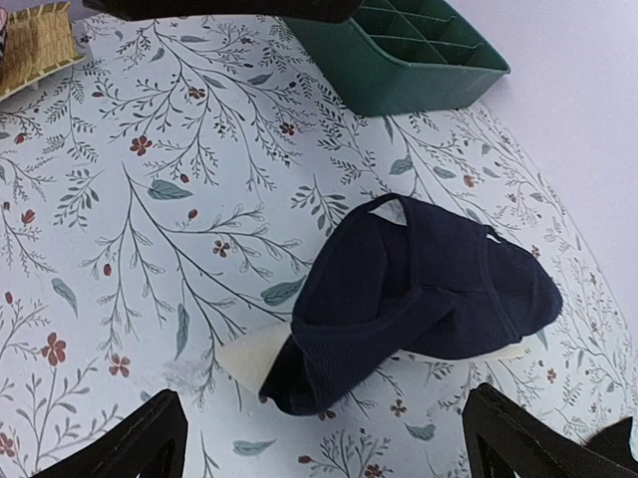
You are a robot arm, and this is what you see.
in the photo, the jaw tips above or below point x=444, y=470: Above.
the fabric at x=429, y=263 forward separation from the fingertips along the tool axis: 6.7 in.
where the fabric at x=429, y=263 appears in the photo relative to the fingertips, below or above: Above.
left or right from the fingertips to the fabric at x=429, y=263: Right.
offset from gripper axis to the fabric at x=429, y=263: Right by 3.5 in, down by 1.8 in.
